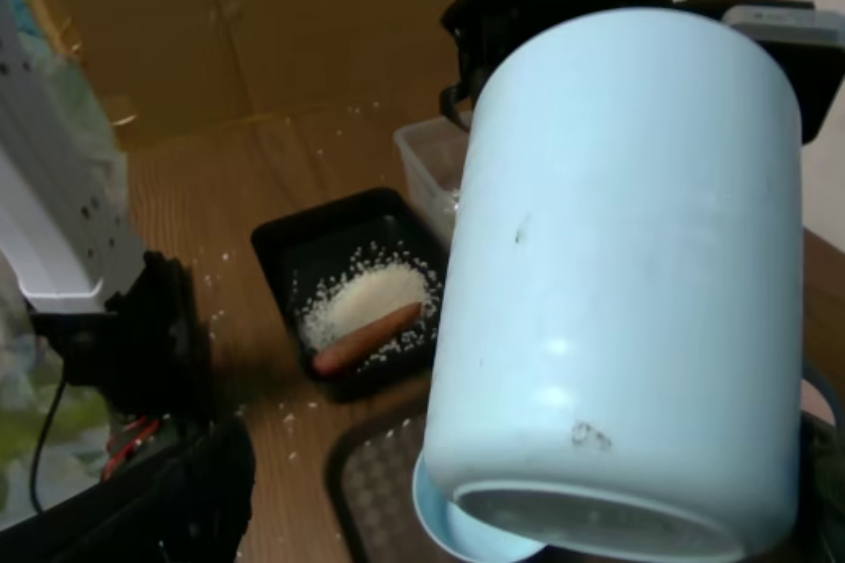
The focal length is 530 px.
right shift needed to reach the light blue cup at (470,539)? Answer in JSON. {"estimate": false}
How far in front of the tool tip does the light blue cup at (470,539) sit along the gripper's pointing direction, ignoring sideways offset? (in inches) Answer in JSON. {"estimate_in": 8.2}
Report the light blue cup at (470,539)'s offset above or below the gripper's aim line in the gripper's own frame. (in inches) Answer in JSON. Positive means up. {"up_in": -11.2}
